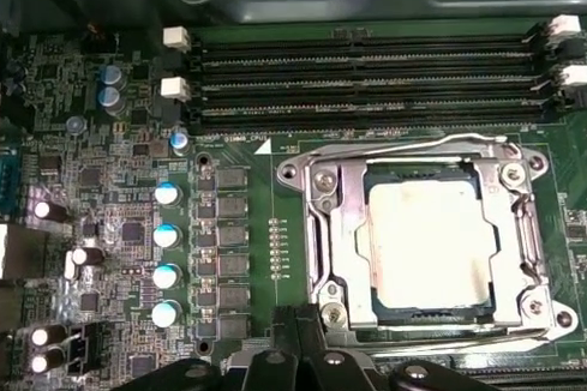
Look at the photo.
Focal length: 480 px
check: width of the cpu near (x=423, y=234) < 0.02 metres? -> No
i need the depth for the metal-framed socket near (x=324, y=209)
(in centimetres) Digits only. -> 17.4
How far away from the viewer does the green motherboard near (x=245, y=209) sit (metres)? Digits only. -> 0.174
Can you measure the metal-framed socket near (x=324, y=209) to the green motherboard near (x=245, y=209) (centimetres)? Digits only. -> 2.9
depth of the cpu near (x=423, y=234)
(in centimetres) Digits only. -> 16.7
